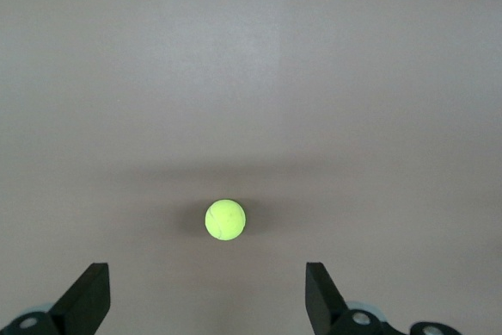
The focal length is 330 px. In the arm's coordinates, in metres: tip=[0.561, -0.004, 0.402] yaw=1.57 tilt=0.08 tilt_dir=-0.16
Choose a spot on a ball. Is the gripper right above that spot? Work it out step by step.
Ball: pixel (225, 217)
Where the gripper would land: (226, 142)
Gap right in the picture: about -0.002 m
Gap up in the picture: about -0.108 m
Picture right, in the arm's axes = (cos(yaw), sin(yaw)) = (cos(1.57), sin(1.57)) = (0.001, 1.000)
Picture up, in the arm's axes = (-sin(yaw), cos(yaw)) = (-1.000, 0.001)
Move = gap right * picture right + gap up * picture up = -0.002 * (0.001, 1.000) + (-0.108) * (-1.000, 0.001) = (0.108, -0.002) m
Target = tip + move = (0.561, -0.004) + (0.108, -0.002) = (0.669, -0.006) m
Length of the move = sqrt(0.108^2 + (-0.002)^2) = 0.108 m
Lined up (within 0.02 m)? 0.108 >= 0.02, so no
